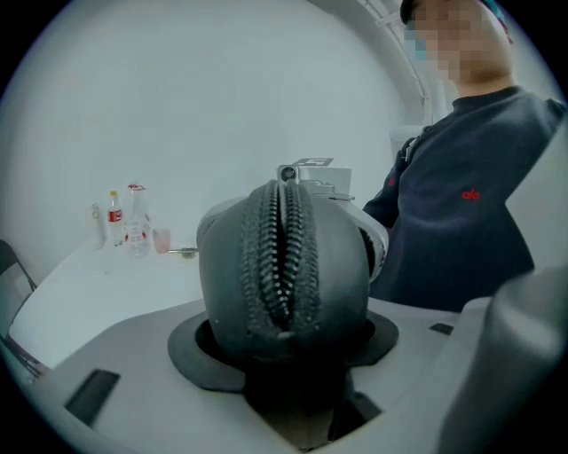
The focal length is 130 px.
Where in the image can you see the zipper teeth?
(274, 258)

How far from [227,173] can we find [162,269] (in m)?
0.520

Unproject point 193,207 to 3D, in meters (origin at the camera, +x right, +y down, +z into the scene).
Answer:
(-0.410, -0.089, 0.526)

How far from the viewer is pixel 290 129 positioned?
593 mm

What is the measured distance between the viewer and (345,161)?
0.831 metres

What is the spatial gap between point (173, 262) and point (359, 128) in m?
1.409

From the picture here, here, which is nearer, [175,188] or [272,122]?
[175,188]

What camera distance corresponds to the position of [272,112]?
0.523m

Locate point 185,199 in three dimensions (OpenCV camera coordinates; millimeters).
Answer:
(-432, -122, 500)

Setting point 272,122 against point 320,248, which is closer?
point 320,248

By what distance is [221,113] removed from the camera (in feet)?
1.432

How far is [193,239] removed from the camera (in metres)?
0.573

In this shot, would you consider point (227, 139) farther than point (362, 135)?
No

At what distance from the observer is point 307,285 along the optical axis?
58 millimetres

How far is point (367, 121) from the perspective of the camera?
0.801 m

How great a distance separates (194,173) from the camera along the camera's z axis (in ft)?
1.582

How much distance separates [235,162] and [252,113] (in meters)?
0.246

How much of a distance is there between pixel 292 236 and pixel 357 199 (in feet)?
3.771
